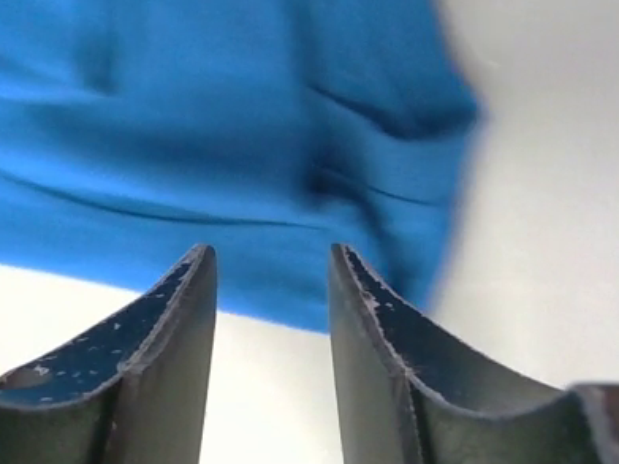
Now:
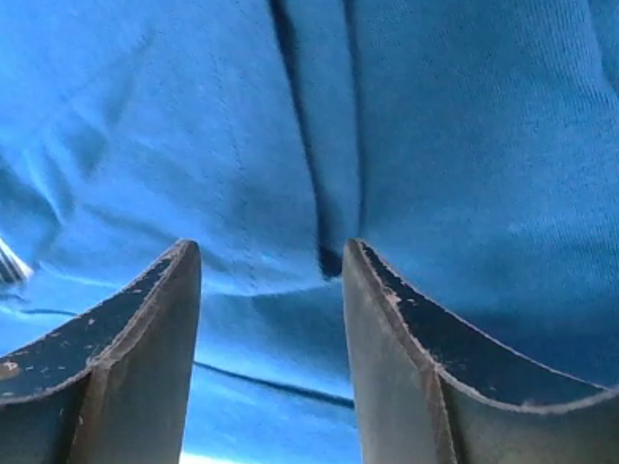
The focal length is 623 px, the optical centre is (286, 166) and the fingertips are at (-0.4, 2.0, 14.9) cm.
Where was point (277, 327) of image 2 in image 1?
[54, 133]
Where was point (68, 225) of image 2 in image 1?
out of view
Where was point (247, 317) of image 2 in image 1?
[20, 119]
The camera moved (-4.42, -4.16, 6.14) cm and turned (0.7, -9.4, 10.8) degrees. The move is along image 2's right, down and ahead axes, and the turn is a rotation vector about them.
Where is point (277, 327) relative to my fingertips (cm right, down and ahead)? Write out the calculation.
Match in image 1: (54, 133)
Lens distortion: small
Without the rotation = (54, 133) rotated by (-0.7, 9.4, -10.8) degrees = (163, 175)
Parallax in y = 175 − 327 = -152 px
Pixels from centre = 175 − 166 = 9 px
Depth = (focal length × move down − pixels from centre × move ahead) / parallax = (623 × (-4.16) − 9 × 6.14) / (-152) = (-2591.68 − 55.26) / (-152) = -2646.94 / (-152) = 17.4 cm
Right of the camera = (x − centre x) × depth / focal length = (277 − 286) × 17.4 / 623 = -0.3 cm
Down from the camera = (y − centre y) × depth / focal length = (327 − 166) × 17.4 / 623 = 4.5 cm
Offset = (right, down, depth) − fingertips = (-0.3, 4.5, 17.4) − (-0.4, 2.0, 14.9) = (0.1, 2.5, 2.5) cm
Between the fingers? no
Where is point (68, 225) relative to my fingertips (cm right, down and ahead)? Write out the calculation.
Match in image 1: out of view, so can't triangulate
Estimated depth ≈ 19.7 cm
Right of the camera = (x − centre x) × depth / focal length = (68 − 286) × 19.7 / 623 = -6.9 cm
Down from the camera = (y − centre y) × depth / focal length = (225 − 166) × 19.7 / 623 = 1.9 cm
Offset = (right, down, depth) − fingertips = (-6.9, 1.9, 19.7) − (-0.4, 2.0, 14.9) = (-6.5, -0.1, 4.8) cm
Between the fingers? no
